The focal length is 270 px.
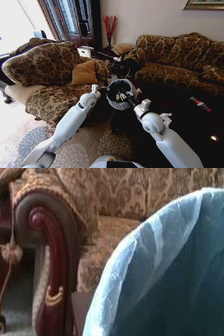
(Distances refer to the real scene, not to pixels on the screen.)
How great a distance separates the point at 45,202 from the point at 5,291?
432mm

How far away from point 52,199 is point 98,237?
0.325 metres

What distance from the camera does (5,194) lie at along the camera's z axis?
4.441ft

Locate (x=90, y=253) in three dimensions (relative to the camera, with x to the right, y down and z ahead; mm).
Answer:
(-109, 4, 1330)

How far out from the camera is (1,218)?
125.3 centimetres

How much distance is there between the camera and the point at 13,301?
58.34 inches

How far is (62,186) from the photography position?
132.5 centimetres

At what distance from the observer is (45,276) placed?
1315mm

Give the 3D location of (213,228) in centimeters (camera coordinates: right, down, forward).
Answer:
(8.8, -1.5, 24.6)

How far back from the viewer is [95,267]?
4.229 ft

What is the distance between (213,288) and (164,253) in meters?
0.069

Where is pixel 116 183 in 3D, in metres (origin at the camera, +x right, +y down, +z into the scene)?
(0.023, -0.347, 1.824)

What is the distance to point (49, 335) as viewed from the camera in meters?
1.314

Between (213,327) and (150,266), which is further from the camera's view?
(213,327)

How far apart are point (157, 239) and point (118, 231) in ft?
4.430

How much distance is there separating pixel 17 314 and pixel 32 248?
0.387 m

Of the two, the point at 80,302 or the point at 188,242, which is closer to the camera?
the point at 188,242

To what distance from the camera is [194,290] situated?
26.5cm

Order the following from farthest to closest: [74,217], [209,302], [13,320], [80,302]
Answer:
[13,320]
[74,217]
[80,302]
[209,302]

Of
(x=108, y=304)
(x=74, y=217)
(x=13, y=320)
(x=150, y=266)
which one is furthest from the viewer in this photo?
(x=13, y=320)

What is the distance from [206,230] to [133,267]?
0.077 meters

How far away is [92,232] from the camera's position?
4.684 ft

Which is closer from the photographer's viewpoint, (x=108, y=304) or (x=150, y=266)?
(x=108, y=304)
